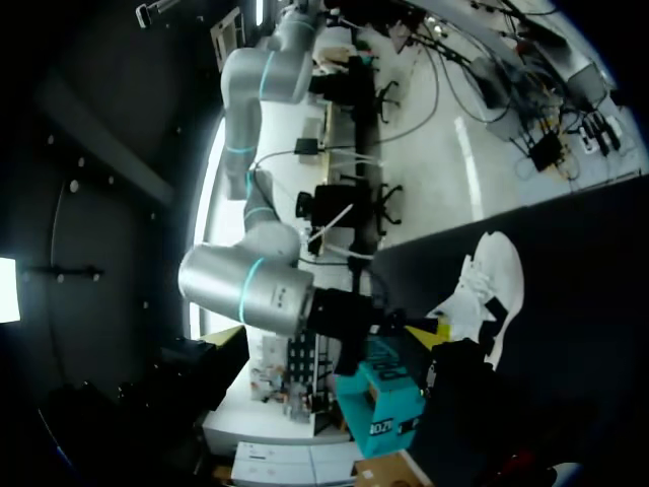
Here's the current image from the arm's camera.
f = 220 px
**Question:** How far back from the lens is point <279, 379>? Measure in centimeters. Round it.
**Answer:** 296 centimeters

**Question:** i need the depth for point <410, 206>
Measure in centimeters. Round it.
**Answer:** 200 centimeters

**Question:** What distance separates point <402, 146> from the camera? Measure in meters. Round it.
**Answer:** 2.15 meters

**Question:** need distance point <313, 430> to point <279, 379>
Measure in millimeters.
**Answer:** 1118 millimeters

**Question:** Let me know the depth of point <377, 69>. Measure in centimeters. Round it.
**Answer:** 267 centimeters

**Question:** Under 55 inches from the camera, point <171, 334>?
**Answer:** no

